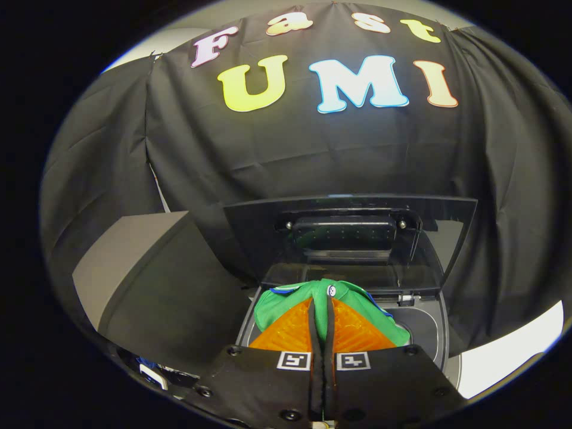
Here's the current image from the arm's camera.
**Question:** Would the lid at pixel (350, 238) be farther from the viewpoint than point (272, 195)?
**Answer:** no

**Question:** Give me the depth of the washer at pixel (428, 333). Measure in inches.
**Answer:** The depth is 9.0 in.

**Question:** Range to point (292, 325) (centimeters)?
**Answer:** Depth: 9.5 cm.

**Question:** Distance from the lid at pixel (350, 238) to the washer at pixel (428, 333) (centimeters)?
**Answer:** They're about 29.0 cm apart.

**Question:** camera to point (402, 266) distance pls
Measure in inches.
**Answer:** Roughly 10.2 in.

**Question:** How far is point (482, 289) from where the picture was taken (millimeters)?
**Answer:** Close to 502 mm.

